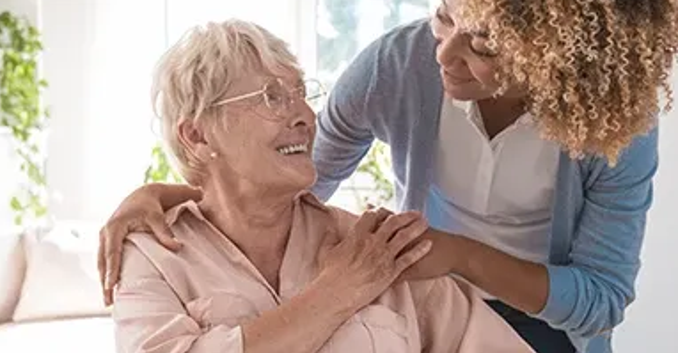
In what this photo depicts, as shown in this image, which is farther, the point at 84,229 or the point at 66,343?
the point at 84,229

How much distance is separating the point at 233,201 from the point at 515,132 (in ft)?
1.36

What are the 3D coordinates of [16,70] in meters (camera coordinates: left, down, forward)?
(1.49, -0.49, 4.77)

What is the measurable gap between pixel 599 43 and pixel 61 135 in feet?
14.5

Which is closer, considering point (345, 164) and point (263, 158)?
point (263, 158)

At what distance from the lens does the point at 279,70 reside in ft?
4.56

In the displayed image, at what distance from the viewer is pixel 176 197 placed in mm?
1485

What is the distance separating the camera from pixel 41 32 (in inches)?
201

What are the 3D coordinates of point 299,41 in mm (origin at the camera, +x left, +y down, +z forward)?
(188, -632, 4877)

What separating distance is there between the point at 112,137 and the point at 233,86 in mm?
3873

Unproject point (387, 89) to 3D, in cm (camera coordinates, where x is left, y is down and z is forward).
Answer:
(-7, -13, 155)

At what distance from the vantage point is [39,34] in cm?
491

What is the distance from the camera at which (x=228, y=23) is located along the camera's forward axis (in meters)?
1.40

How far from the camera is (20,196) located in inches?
197

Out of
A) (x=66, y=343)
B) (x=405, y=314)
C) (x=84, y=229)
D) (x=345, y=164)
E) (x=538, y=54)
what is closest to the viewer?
(x=538, y=54)

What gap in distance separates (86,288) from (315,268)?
268cm

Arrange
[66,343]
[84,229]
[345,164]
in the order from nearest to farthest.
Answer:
[345,164]
[66,343]
[84,229]

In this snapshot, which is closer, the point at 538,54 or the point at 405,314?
the point at 538,54

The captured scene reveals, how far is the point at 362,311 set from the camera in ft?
4.35

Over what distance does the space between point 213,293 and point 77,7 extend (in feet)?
13.6

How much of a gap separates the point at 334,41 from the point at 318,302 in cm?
376

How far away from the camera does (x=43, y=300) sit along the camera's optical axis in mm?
3782

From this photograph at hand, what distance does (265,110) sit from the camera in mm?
1373
